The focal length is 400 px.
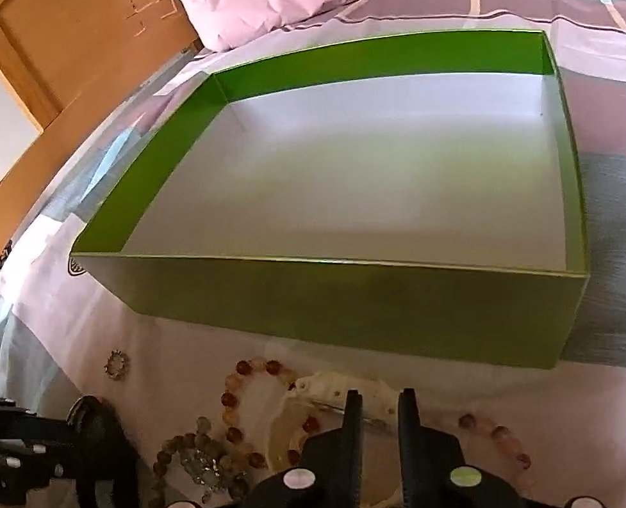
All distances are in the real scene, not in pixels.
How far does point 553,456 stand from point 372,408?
81 mm

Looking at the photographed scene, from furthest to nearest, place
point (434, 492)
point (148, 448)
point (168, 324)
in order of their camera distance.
point (168, 324) > point (148, 448) > point (434, 492)

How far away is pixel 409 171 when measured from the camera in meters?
0.255

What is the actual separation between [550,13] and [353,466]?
54.7 cm

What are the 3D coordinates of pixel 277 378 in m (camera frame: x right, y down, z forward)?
(-0.020, 0.063, 0.196)

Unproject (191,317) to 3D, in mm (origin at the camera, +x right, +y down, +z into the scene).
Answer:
(-75, 37, 233)

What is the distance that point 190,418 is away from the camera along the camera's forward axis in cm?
20.2

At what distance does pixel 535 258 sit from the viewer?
179 millimetres

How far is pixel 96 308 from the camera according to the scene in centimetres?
30.4

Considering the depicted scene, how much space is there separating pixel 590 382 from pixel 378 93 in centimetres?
25.2

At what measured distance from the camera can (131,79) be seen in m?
0.617

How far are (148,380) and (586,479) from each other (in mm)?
247

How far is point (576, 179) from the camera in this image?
0.115 meters

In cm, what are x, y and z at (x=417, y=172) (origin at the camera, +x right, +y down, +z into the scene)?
(6.7, -5.5, 25.2)

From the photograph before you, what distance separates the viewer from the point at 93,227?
24.0cm

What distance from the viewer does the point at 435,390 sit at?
6.35 inches

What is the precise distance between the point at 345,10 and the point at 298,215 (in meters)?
0.465

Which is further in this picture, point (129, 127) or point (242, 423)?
point (129, 127)

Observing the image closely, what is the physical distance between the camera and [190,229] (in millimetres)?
305

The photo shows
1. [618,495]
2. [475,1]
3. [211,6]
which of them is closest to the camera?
[618,495]

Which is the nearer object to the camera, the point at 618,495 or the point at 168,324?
the point at 618,495

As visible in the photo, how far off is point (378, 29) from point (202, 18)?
0.332 meters

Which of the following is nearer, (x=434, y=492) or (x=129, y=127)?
(x=434, y=492)
